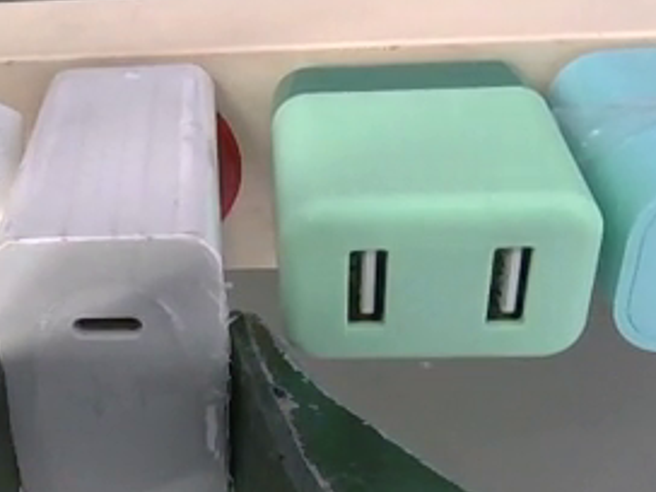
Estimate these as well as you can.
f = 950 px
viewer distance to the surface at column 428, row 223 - 12.3 cm
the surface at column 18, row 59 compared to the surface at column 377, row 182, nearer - the surface at column 377, row 182
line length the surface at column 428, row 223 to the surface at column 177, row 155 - 3.4 cm
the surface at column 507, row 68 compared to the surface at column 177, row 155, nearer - the surface at column 177, row 155
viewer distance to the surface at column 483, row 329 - 13.2 cm
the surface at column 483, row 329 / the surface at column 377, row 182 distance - 2.5 cm
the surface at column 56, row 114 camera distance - 13.4 cm
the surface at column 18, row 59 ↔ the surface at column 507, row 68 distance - 7.8 cm
